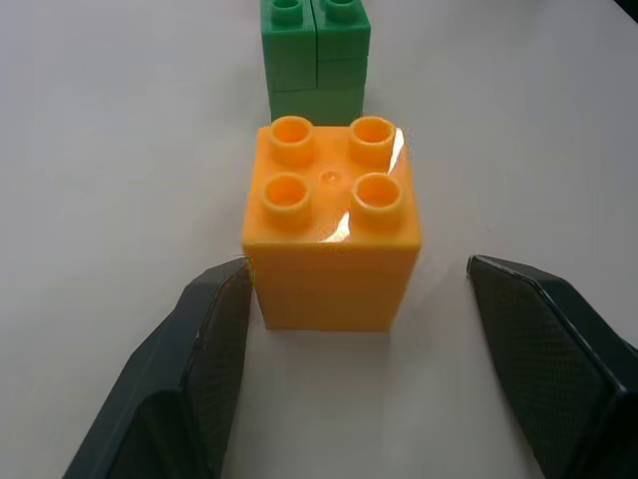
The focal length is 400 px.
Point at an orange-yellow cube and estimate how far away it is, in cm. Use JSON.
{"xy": [331, 237], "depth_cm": 7.3}
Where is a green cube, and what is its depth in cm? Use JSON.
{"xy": [342, 22], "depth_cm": 11.2}
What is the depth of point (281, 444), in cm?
8.1
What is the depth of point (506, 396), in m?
0.08
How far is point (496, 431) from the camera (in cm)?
8.3
